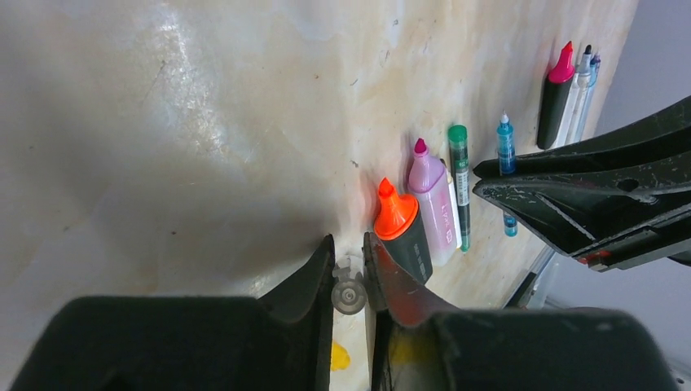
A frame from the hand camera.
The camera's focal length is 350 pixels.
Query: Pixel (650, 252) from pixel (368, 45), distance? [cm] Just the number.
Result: 20.3
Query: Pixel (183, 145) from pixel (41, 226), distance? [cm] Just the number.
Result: 3.5
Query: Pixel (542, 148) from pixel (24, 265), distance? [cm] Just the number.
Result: 36.2
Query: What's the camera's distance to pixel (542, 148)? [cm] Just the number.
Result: 33.0
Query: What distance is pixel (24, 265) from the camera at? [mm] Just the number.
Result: 76
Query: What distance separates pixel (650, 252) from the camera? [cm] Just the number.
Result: 20.2
